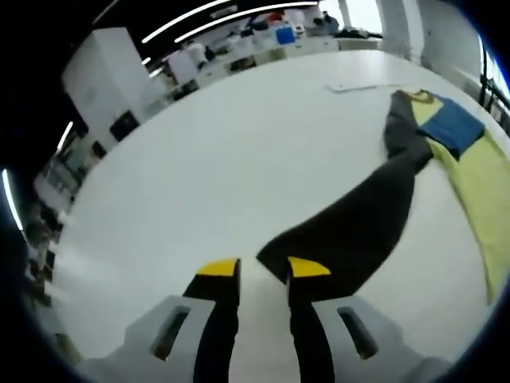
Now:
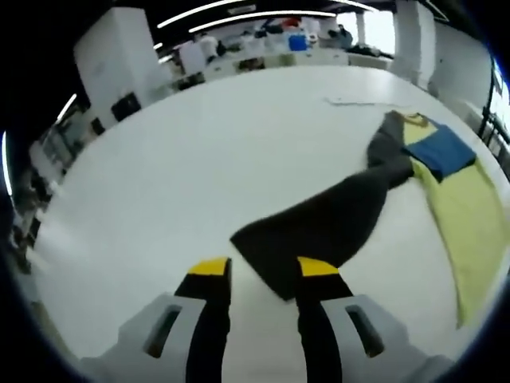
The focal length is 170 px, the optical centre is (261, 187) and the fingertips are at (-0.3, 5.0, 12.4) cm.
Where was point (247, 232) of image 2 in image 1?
[278, 243]
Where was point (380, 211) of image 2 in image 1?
[411, 199]
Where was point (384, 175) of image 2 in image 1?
[408, 162]
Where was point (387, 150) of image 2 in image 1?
[403, 133]
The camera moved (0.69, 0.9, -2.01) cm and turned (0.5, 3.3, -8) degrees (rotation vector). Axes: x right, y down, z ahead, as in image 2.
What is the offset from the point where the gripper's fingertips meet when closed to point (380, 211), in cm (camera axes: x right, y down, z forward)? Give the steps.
Same point in image 1: (411, 199)
Lens distortion: too large to triangulate
Estimated depth ≈ 14.4 cm
Right of the camera ≈ 12.4 cm
Down from the camera ≈ 2.5 cm
From the fingertips = (right, down, depth) - fingertips = (12.4, 2.5, 14.4) - (-0.3, 5.0, 12.4) = (12.7, -2.5, 2.0) cm
Between the fingers? no
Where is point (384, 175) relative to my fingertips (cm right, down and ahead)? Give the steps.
Same point in image 1: (408, 162)
Lens distortion: too large to triangulate
Estimated depth ≈ 15.6 cm
Right of the camera ≈ 14.0 cm
Down from the camera ≈ -1.3 cm
From the fingertips = (right, down, depth) - fingertips = (14.0, -1.3, 15.6) - (-0.3, 5.0, 12.4) = (14.3, -6.3, 3.2) cm
Between the fingers? no
